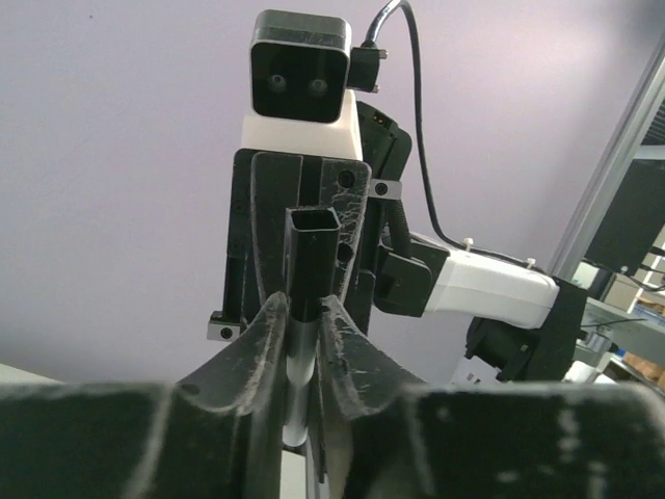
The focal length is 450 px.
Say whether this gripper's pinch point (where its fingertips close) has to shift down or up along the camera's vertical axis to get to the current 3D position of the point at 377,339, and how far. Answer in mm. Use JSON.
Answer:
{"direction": "down", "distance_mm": 142}

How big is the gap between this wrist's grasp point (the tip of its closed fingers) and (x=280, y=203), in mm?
57

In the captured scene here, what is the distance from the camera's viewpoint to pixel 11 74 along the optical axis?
2.125 feet

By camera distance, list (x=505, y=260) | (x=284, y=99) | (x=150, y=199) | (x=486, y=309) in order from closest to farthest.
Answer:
(x=284, y=99)
(x=486, y=309)
(x=505, y=260)
(x=150, y=199)

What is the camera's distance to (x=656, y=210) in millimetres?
869

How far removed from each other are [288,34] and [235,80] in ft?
1.79

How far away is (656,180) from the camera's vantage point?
0.85 m

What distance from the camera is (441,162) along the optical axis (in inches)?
28.98

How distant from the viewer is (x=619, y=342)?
920 millimetres

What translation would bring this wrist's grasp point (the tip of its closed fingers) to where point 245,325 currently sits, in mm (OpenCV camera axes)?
(-34, 20, 73)

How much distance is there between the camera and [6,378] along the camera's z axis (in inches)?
25.82

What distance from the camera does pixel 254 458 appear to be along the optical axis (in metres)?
0.06

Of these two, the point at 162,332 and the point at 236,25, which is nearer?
the point at 236,25

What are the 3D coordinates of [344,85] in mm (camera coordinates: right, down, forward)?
(5, -72, 197)

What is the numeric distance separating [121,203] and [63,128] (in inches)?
5.57

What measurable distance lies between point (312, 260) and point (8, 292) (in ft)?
2.64

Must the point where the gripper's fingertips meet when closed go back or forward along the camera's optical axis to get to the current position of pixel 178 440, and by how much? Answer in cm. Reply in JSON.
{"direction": "back", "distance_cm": 11.2}

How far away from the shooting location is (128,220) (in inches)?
28.09

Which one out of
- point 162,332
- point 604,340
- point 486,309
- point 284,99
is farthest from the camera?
point 604,340

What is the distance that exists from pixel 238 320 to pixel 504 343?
0.35 metres

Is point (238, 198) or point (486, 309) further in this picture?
point (486, 309)

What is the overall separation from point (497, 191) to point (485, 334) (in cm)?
33.8

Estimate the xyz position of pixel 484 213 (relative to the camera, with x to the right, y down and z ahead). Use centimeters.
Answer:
(25.4, -6.0, 76.3)

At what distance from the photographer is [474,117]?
0.73 m

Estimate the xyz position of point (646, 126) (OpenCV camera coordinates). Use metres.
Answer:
(0.502, -0.197, 0.738)

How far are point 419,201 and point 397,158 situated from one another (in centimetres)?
44.5

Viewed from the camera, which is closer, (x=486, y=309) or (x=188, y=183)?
(x=486, y=309)
